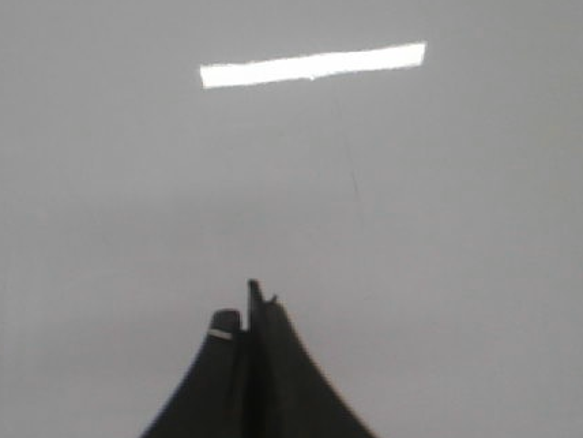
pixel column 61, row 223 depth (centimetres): 34.0
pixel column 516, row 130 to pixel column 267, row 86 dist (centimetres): 12.8
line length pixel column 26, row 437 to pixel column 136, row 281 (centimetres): 10.5
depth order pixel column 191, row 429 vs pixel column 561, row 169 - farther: pixel column 561, row 169
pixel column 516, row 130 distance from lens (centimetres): 34.8
